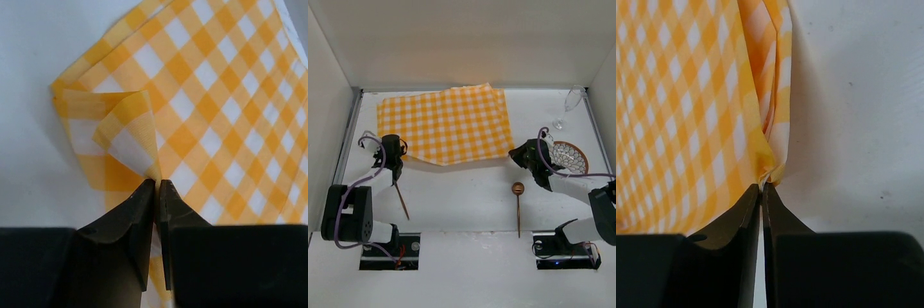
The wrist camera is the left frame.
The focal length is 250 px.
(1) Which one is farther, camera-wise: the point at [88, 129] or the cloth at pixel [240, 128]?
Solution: The cloth at pixel [240, 128].
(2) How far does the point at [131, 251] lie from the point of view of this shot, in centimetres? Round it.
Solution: Around 7 cm.
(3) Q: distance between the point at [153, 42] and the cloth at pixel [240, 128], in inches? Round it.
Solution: Around 5 in.
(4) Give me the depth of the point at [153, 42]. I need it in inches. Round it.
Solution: Around 9 in.
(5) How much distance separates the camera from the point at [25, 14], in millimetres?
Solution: Around 184 mm.
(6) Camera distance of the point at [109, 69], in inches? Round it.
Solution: Around 8 in.
